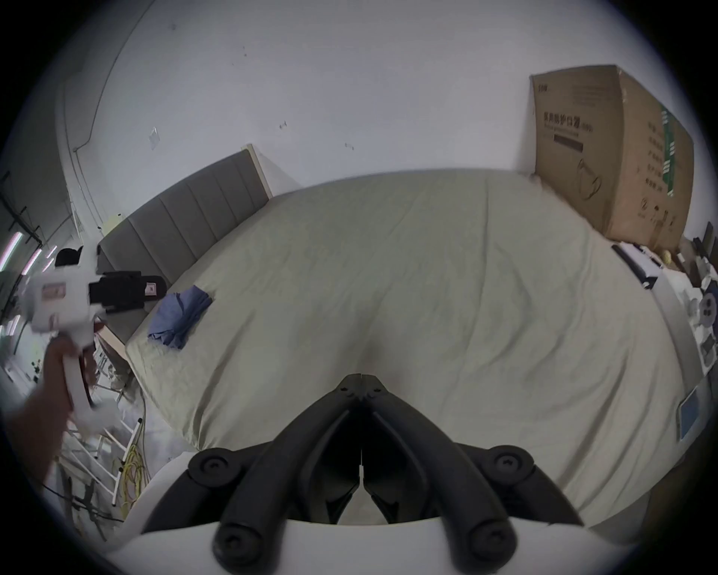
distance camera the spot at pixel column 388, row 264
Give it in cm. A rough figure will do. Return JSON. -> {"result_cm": 40}
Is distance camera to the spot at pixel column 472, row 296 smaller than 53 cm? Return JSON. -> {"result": true}
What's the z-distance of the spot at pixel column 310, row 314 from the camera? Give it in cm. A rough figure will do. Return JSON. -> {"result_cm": 35}
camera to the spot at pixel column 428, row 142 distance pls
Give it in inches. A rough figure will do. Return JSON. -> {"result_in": 32}
